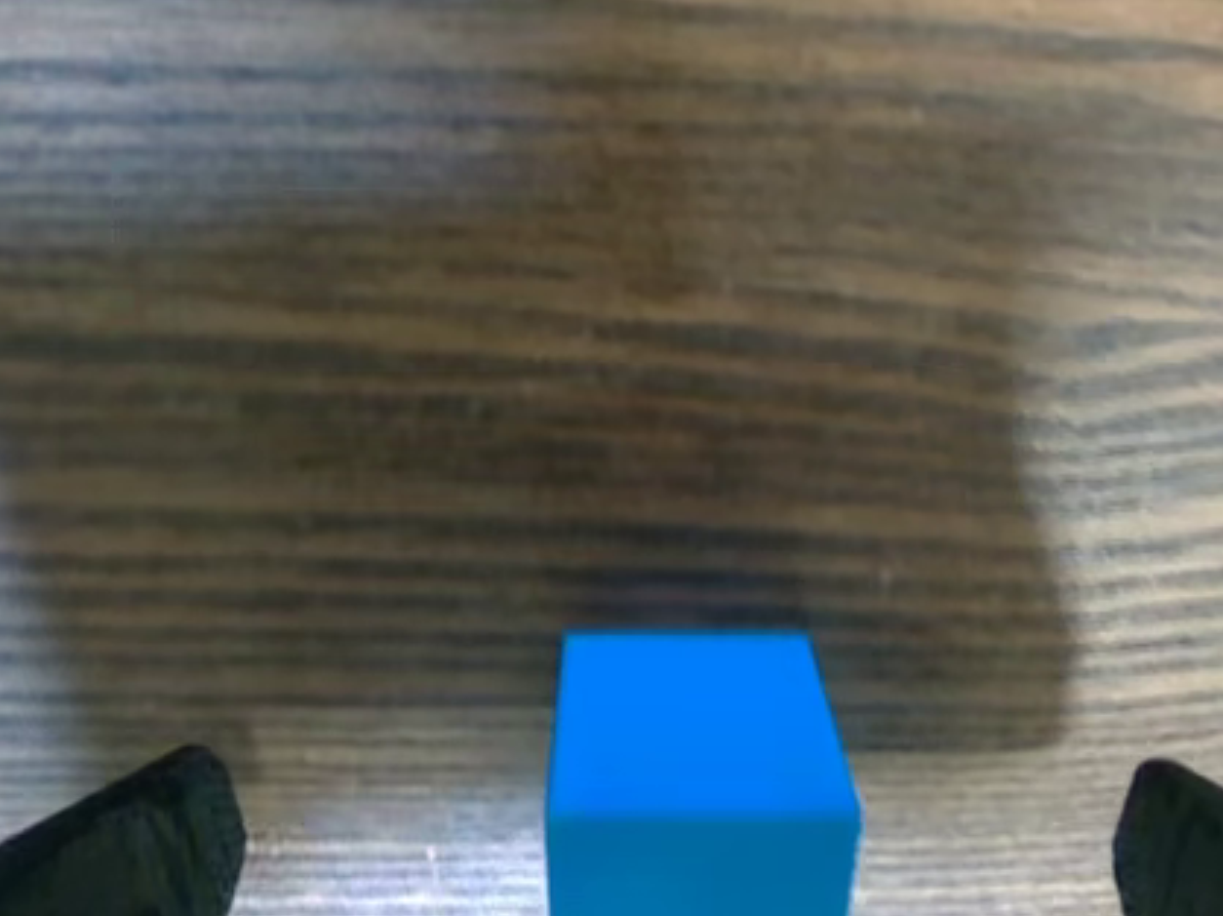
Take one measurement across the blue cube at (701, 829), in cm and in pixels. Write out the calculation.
Physical size ≈ 2.5 cm
Endpoints: (545, 829), (861, 829)
Apparent size = 861 - 545 = 316 px
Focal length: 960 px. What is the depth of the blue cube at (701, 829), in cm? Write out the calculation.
Depth = focal length * physical size / apparent size = 960 * 2.5 / 316 = 7.6 cm
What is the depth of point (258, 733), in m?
0.101
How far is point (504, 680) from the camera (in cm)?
10.0
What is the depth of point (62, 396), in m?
0.085
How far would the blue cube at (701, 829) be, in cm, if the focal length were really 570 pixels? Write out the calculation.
Depth = focal length * physical size / apparent size = 570 * 2.5 / 316 = 4.5 cm
